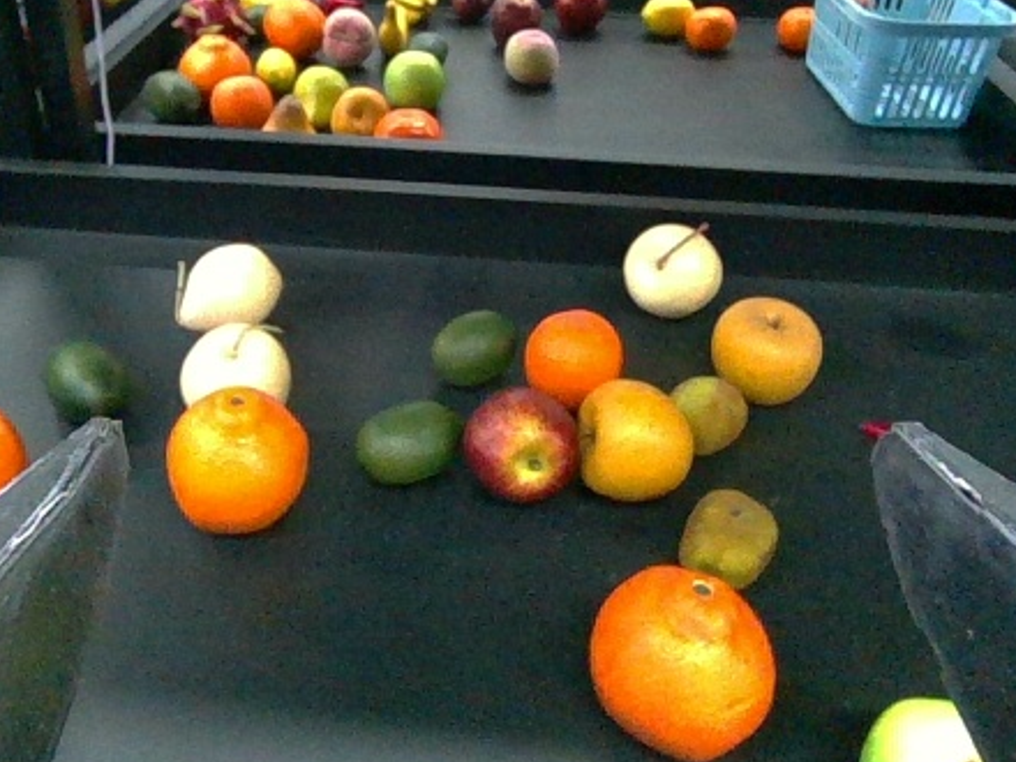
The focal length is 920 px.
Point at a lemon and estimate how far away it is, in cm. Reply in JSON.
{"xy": [670, 15], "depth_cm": 152.3}
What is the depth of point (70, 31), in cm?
97.4
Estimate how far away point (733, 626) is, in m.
0.488
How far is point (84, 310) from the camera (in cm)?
87.5
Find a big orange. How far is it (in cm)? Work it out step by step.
Location: (684, 661)
Opposite edges: (619, 726), (745, 600)
Size in the image = sqrt((745 - 619)^2 + (726 - 600)^2) = 178 px
Real size ≈ 9.6 cm
Depth = focal length * real size / size in the image = 920 * 9.6 / 178 = 49.6 cm
